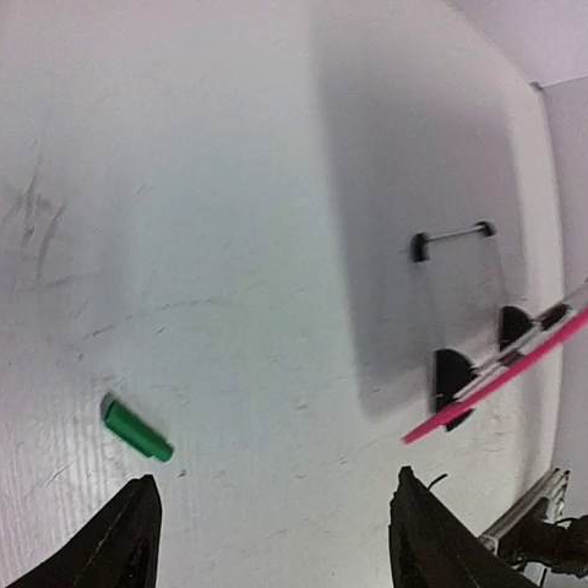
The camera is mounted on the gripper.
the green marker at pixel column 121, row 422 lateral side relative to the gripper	left
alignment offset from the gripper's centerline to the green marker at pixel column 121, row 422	7.9 cm to the left; 5.5 cm down
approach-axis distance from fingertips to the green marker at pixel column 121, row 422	8.0 cm
